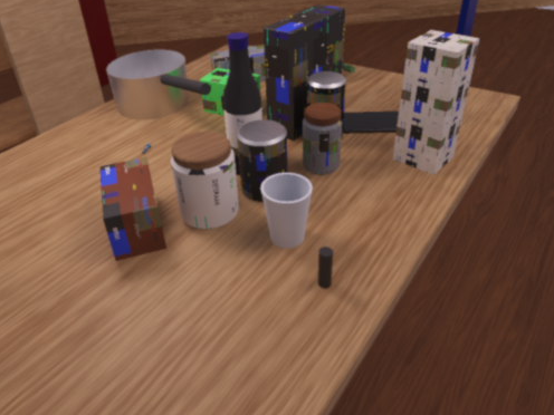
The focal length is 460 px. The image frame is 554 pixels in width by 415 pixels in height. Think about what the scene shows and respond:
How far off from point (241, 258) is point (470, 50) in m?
0.44

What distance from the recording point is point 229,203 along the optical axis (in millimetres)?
649

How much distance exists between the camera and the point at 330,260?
0.55 m

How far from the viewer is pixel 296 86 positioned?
787 mm

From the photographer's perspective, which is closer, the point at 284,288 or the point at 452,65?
the point at 284,288

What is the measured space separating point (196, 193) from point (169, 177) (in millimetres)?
170

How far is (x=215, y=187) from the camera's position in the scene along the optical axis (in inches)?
24.22

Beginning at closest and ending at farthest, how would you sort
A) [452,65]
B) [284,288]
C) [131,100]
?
[284,288]
[452,65]
[131,100]

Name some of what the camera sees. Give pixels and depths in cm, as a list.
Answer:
- cylinder (325, 267): 55.3 cm
- can (260, 155): 64.9 cm
- box (298, 60): 76.3 cm
- jar (204, 179): 60.1 cm

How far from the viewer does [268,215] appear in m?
0.60

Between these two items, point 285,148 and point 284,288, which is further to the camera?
point 285,148

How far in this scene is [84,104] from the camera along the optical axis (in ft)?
6.10

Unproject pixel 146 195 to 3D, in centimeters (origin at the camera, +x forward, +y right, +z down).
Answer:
(60.2, -17.6, -1.5)

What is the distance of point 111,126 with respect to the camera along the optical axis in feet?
3.01

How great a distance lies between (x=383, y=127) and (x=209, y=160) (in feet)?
1.33

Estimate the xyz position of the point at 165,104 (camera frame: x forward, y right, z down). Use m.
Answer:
(0.928, -0.234, -0.217)

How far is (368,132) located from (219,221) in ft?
1.20

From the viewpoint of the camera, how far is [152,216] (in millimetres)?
592
